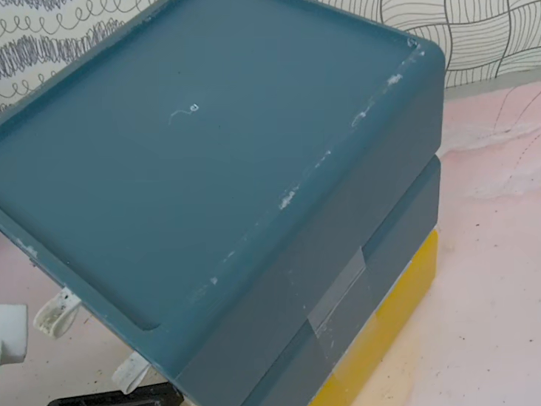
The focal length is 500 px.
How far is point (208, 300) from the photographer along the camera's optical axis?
0.662 ft

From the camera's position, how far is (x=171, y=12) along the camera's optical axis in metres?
0.338

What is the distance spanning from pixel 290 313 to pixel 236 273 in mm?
46

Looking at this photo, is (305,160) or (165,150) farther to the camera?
(165,150)

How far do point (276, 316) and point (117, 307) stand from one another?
2.63 inches

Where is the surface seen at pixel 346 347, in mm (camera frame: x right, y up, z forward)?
(51, -89, 316)

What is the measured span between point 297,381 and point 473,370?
17.6 cm

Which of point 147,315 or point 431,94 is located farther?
point 431,94

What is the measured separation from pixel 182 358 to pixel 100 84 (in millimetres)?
173

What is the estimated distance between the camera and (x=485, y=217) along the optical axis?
0.454 m

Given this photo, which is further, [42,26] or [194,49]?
[42,26]

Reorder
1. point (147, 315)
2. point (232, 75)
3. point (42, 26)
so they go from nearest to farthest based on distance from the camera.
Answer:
1. point (147, 315)
2. point (232, 75)
3. point (42, 26)

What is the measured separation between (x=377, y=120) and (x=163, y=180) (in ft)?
0.345

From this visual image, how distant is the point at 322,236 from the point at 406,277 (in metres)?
0.151

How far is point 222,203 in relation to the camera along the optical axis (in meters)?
0.232

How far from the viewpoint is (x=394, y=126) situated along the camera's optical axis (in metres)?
0.249

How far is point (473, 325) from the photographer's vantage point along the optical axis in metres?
0.391

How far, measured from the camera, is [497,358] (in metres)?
0.369

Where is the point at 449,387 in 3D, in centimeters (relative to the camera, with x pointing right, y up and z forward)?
(14.3, -13.7, 36.5)

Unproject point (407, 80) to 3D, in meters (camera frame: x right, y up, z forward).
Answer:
(0.071, 0.058, 0.252)

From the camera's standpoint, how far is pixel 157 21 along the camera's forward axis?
13.22 inches

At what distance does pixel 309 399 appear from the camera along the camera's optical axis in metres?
0.300

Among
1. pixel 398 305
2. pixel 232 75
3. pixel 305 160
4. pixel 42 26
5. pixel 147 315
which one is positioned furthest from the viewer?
pixel 42 26
